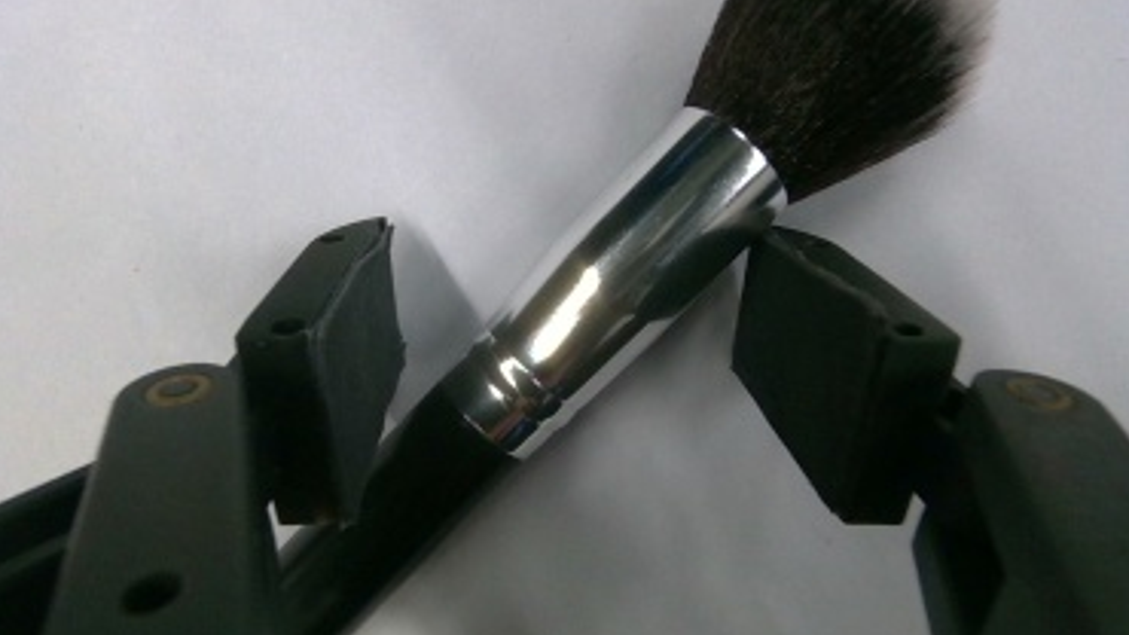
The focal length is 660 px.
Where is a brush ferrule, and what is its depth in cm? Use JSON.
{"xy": [694, 199], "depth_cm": 8.6}
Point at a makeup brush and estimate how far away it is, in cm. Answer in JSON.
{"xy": [843, 50], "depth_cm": 8.0}
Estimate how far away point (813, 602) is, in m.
0.108
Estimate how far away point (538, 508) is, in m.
0.107
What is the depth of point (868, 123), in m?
0.084
